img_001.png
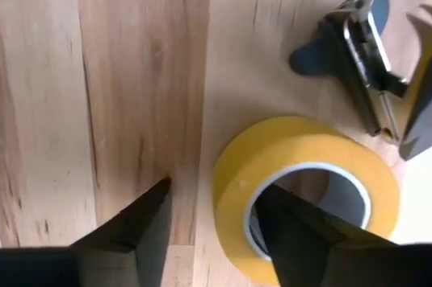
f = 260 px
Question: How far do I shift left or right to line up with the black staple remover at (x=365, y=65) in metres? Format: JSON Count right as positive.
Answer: {"right_m": 0.045}

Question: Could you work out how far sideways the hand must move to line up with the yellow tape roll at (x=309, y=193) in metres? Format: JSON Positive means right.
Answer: {"right_m": 0.038}

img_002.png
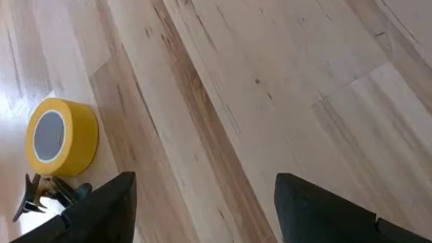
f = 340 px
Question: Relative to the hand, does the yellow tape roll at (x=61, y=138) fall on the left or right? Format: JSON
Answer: {"estimate": "left"}

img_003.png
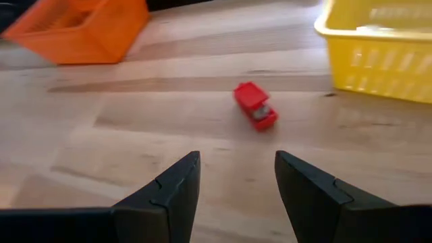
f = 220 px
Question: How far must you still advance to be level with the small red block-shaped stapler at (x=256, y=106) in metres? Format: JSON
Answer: {"estimate_m": 0.038}

